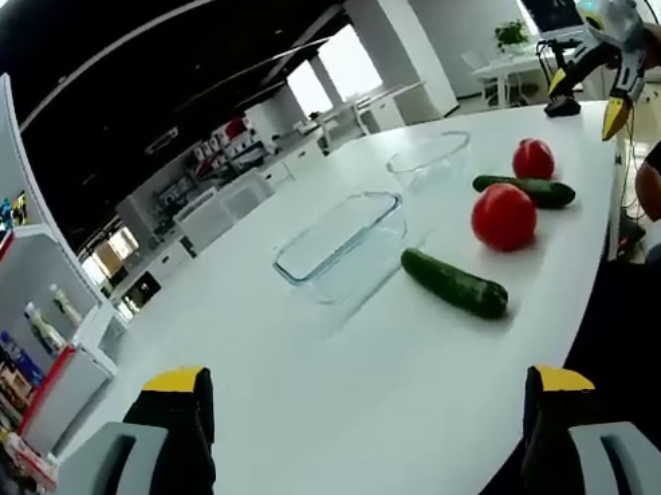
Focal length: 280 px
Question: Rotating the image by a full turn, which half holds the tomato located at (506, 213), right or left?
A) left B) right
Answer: B)

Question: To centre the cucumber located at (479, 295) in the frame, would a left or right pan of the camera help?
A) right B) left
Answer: A)

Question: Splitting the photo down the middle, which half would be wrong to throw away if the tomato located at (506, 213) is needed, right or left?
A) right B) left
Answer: A)

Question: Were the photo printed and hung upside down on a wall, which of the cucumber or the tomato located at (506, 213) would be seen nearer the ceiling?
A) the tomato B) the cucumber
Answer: B)

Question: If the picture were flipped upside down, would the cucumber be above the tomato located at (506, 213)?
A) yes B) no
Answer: A)

